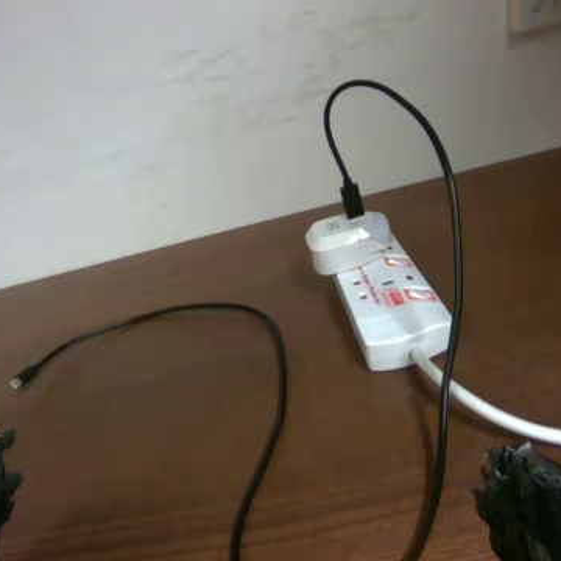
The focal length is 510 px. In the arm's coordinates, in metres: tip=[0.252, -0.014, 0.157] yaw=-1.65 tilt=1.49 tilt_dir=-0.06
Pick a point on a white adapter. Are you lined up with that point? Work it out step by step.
White adapter: pixel (401, 318)
Spot straight below the gripper: below the image
Gap right in the image ≈ 0.070 m
Gap up in the image ≈ 0.231 m
Image right, in the arm's axes = (cos(yaw), sin(yaw)) = (cos(-1.65), sin(-1.65)) = (-0.079, -0.997)
Image up, in the arm's axes = (-sin(yaw), cos(yaw)) = (0.997, -0.079)
Move = gap right · image right + gap up · image up = 0.070 · (-0.079, -0.997) + 0.231 · (0.997, -0.079) = (0.225, -0.088) m
Goal = tip + move = (0.252, -0.014) + (0.225, -0.088) = (0.477, -0.102) m
Length of the move = √(0.225² + (-0.088)²) = 0.242 m
Lined up (within 0.02 m)? 0.242 ≥ 0.02, so no
